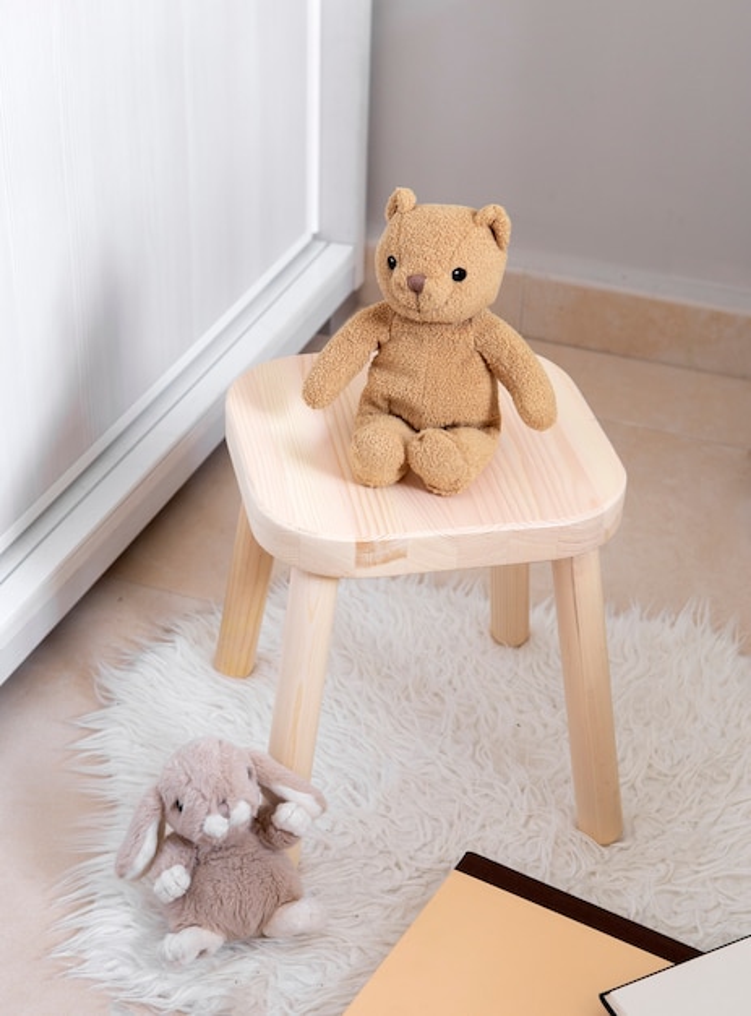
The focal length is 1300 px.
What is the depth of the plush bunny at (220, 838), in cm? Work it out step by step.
Edges: (202, 739), (202, 956)
Real size: about 16.9 cm
Size in pixels = 956 - 739 = 217 px
Distance from the camera = focal length * real size / size in pixels = 1300 * 16.9 / 217 = 101.2 cm
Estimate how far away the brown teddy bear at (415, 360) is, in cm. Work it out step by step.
Edges: (432, 203), (434, 494)
Real size: about 22.8 cm
Size in pixels = sqrt((434 - 432)^2 + (494 - 203)^2) = 291 px
Distance from the camera = focal length * real size / size in pixels = 1300 * 22.8 / 291 = 101.9 cm
